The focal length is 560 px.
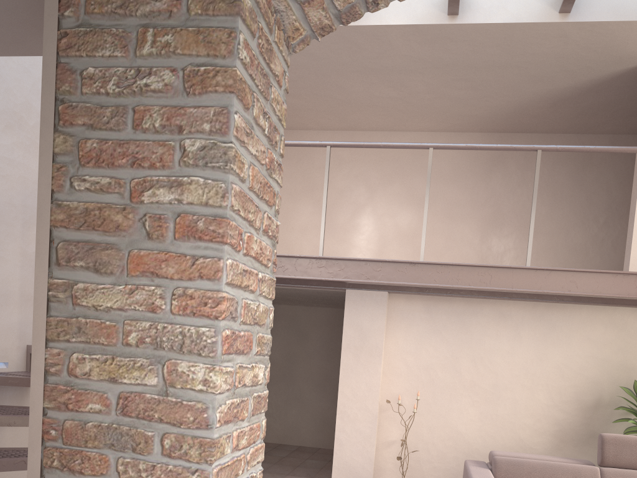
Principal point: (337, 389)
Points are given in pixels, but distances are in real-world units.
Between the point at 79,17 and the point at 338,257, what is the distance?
12.0 feet

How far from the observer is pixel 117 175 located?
4.07 ft

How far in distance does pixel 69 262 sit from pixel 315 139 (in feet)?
22.3

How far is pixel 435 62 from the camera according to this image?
5424 millimetres

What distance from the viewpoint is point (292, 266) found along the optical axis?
194 inches

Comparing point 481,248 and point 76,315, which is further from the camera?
point 481,248

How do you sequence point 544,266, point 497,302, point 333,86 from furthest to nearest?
point 544,266 → point 333,86 → point 497,302

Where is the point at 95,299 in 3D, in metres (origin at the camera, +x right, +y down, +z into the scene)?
(-0.54, -0.20, 1.26)

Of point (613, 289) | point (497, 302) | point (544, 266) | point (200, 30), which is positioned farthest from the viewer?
point (544, 266)

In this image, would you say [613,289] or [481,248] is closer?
[613,289]

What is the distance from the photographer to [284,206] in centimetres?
747

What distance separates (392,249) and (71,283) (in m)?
6.34

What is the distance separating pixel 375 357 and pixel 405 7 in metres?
3.03

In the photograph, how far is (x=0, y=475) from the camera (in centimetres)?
378

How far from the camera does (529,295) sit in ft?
17.3

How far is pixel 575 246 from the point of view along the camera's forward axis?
691 cm

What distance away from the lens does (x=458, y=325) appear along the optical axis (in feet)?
17.8

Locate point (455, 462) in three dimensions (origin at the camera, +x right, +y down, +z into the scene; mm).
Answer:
(1152, 712, 5504)

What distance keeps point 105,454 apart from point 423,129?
6.89m

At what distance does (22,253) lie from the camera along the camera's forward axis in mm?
3806

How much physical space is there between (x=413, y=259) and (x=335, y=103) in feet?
6.72

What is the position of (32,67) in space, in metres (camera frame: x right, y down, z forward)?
(-2.03, -2.14, 3.75)
